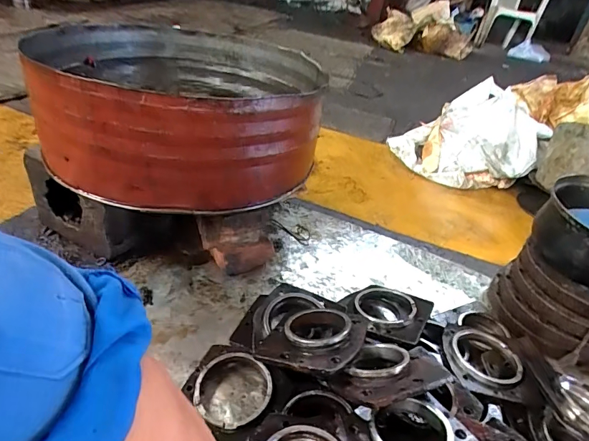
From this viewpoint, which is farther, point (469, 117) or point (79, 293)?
point (469, 117)

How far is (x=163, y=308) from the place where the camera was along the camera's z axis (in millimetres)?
723

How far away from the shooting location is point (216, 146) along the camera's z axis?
1.957 feet

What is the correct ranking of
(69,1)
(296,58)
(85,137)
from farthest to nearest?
(69,1) → (296,58) → (85,137)

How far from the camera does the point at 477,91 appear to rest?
1.406m

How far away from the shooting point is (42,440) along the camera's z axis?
200 mm

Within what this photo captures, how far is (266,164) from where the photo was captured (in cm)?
67.4

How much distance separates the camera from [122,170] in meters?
0.589

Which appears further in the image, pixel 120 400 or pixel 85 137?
pixel 85 137

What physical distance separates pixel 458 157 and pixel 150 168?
107.1 centimetres

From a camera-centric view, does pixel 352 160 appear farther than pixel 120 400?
Yes

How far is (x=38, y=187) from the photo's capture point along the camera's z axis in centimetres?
77.1

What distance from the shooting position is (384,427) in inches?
22.58

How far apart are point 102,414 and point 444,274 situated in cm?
85.4

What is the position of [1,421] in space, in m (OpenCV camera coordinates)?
(-0.131, 0.090, 0.182)

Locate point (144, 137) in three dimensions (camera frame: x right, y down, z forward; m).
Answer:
(-0.211, -0.117, 0.571)

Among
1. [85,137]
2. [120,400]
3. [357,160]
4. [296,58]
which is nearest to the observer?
[120,400]

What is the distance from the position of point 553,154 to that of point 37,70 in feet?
4.171

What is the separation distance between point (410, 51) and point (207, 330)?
97.48 inches

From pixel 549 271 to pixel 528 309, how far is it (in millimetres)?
84

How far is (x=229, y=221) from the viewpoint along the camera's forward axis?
2.360 feet

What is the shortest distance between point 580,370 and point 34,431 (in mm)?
901

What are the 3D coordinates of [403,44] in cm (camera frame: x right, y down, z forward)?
(69.6, -112.8, 259.8)
